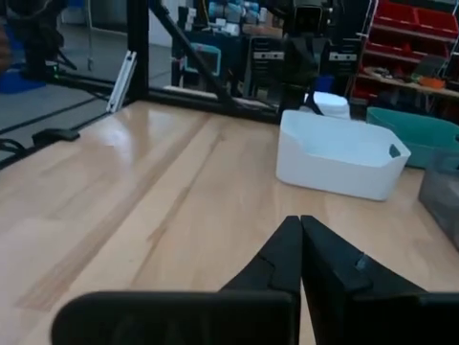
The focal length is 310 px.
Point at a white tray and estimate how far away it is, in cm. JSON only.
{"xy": [359, 152], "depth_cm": 55.3}
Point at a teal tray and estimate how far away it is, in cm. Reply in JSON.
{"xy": [429, 134], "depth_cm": 71.5}
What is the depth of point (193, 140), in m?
0.513
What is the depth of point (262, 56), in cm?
50.1
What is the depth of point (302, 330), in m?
0.248
